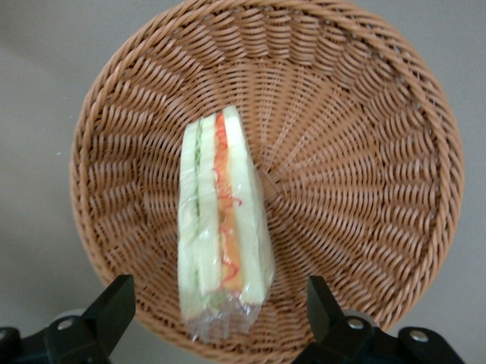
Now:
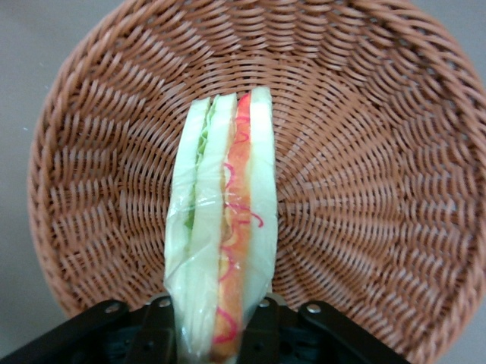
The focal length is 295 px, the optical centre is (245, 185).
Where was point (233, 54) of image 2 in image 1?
[219, 65]
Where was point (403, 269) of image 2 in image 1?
[390, 225]
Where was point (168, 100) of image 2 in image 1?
[172, 112]
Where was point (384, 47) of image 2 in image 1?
[340, 42]
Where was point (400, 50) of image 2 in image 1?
[353, 43]
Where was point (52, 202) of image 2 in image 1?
[91, 209]
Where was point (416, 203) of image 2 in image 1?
[392, 167]
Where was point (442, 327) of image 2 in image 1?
[423, 267]
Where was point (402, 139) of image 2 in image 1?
[371, 115]
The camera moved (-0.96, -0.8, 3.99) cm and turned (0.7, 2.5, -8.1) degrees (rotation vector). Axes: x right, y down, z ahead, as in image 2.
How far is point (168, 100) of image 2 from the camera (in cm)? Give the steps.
Match in image 1: (172, 112)
Lens distortion: small
With the camera's turn undone = (172, 112) rotated by (-0.7, -2.5, 8.1) degrees = (169, 104)
Disparity in y = 104 - 100 = 4 px, too small to triangulate
Estimated depth ≈ 21.4 cm
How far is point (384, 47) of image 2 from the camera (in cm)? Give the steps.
Match in image 1: (340, 42)
Lens distortion: small
With the camera's turn undone = (340, 42) rotated by (-0.7, -2.5, 8.1) degrees = (344, 62)
Disparity in x = 344 - 384 = -40 px
Pixels from centre = 344 - 245 = 99 px
Depth = (focal length * move right - pixels from centre * move ahead) / disparity = (295 * (-0.96) - 99 * 3.99) / (-40) = (-283.2 - 395.01) / (-40) = -678.21 / (-40) = 17.0 cm
